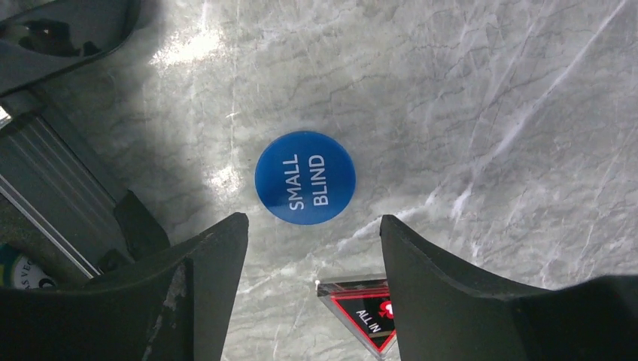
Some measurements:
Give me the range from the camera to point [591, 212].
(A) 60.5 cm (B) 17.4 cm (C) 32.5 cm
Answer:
B
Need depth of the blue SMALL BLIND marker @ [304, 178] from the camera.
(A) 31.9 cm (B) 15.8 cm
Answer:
B
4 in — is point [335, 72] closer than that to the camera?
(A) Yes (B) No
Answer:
B
